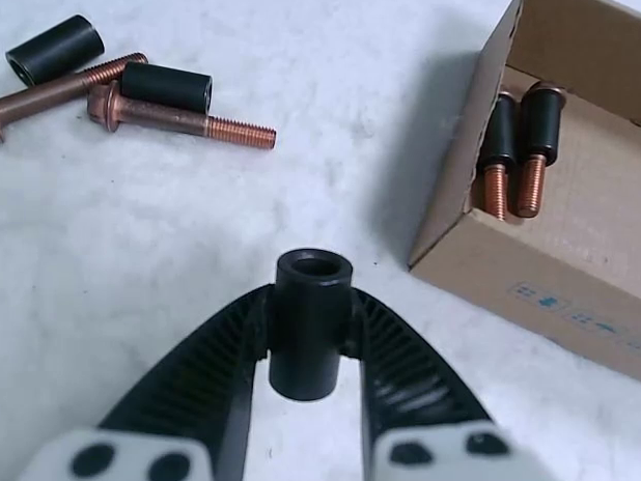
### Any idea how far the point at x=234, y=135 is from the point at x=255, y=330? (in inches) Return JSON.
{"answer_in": 4.3}

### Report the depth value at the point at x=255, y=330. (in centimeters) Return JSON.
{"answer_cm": 11.2}

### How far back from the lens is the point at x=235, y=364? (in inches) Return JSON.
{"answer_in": 3.9}

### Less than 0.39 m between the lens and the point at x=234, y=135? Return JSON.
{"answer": true}

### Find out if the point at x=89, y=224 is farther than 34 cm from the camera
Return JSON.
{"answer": false}

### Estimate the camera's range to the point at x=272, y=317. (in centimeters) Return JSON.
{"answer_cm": 12.5}

